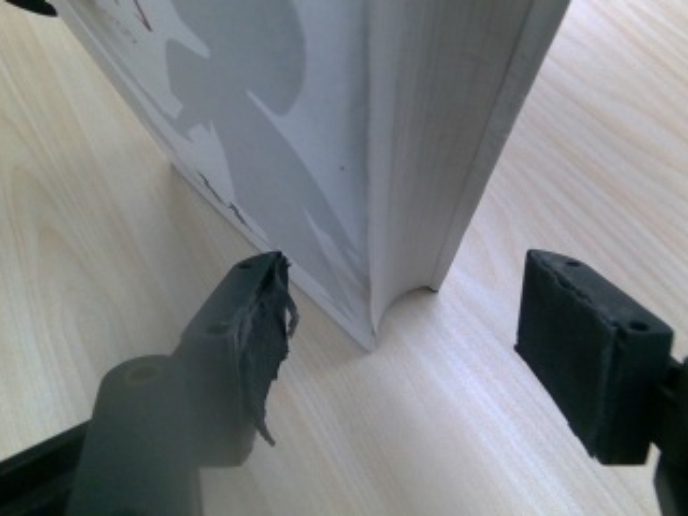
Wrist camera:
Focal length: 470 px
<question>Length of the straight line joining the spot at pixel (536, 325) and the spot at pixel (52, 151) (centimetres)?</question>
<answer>26.2 centimetres</answer>
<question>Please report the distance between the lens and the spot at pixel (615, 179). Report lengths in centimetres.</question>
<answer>23.0 centimetres</answer>
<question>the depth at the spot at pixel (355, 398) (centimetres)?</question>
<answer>19.9 centimetres</answer>
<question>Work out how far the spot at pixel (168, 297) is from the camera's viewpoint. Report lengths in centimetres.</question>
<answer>22.1 centimetres</answer>
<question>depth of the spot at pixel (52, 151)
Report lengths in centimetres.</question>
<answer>25.4 centimetres</answer>
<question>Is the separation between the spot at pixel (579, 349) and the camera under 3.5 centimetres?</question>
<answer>no</answer>
